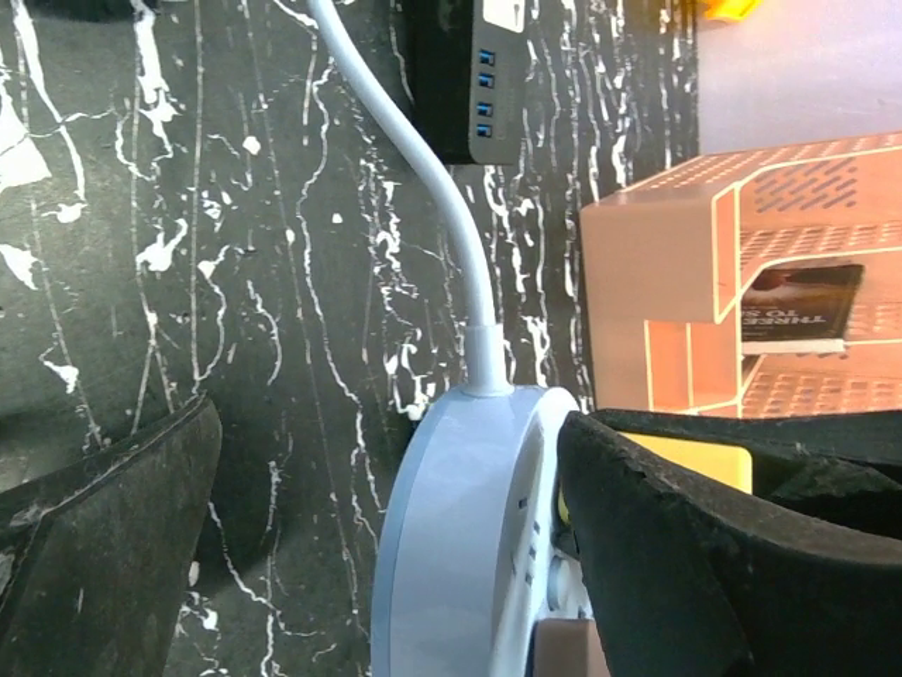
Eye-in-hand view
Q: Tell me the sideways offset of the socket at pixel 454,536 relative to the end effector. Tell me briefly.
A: 1.5 centimeters to the right, more or less.
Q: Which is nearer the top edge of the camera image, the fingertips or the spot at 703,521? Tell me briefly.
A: The fingertips are closer to the top edge than the spot at 703,521.
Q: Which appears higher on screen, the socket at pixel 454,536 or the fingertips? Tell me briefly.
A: In the picture, the fingertips appear higher than the socket at pixel 454,536.
